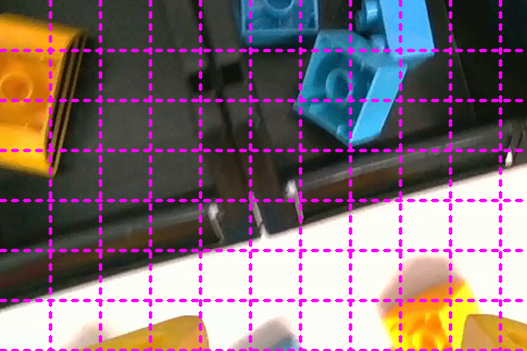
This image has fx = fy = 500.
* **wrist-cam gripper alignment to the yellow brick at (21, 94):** Left by 12.4cm, up by 0.9cm.
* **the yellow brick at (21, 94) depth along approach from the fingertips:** 11.8cm.
